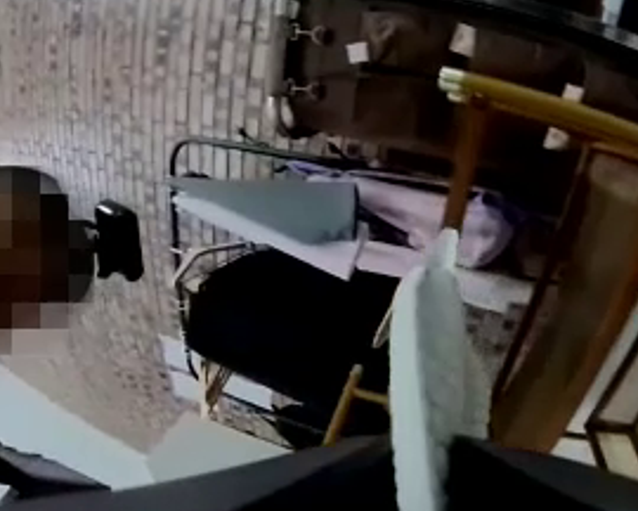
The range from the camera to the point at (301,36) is 24.7 inches.
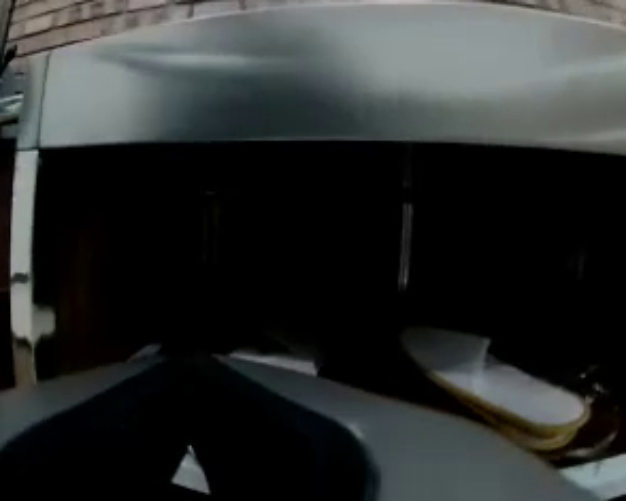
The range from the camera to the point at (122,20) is 21.8 inches.
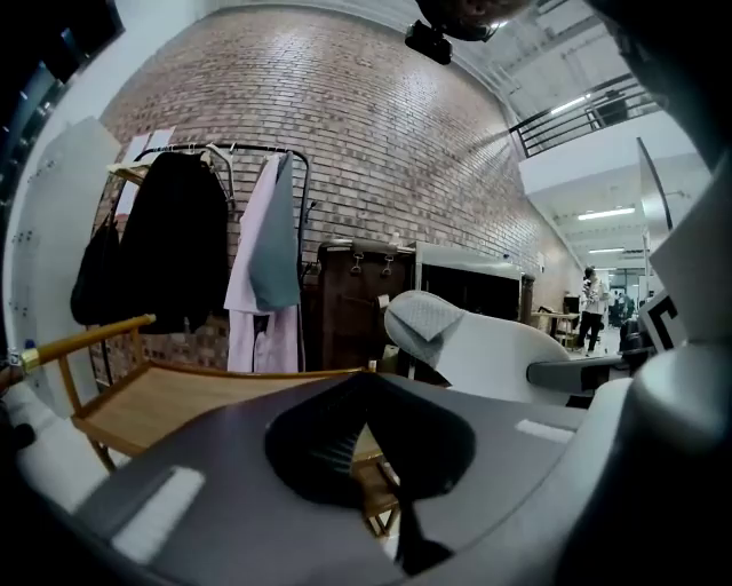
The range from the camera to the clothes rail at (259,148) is 22.9 inches.
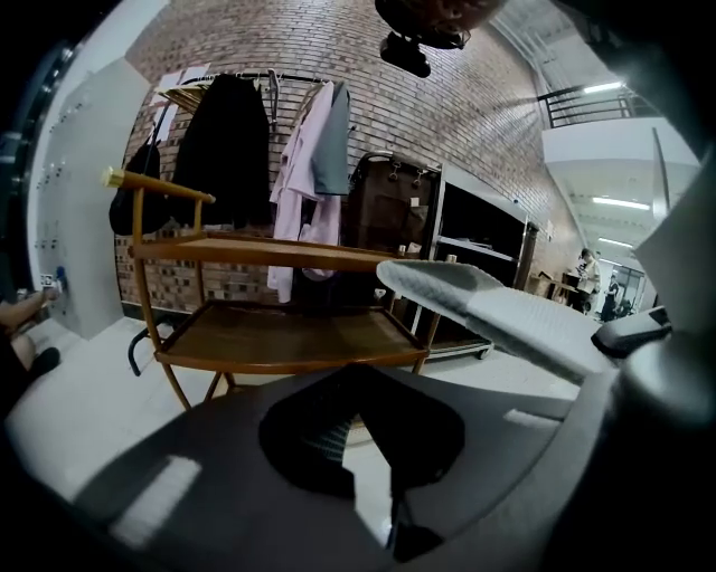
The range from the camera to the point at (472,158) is 42.9 inches.
